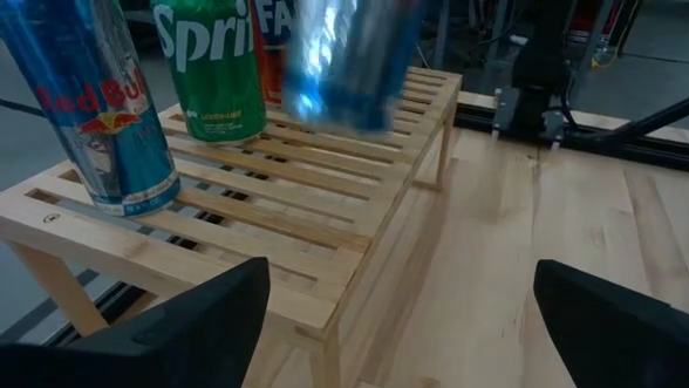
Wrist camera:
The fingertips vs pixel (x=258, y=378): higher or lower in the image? Higher.
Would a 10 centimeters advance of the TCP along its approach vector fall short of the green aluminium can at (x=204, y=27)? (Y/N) Y.
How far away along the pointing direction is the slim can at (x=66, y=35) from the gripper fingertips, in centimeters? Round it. 9 centimeters.
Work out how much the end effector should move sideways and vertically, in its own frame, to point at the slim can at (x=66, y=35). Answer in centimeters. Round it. Left: 15 centimeters / up: 7 centimeters.
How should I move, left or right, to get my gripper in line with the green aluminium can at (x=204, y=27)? Left.
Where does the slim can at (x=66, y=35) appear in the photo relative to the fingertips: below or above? Above.
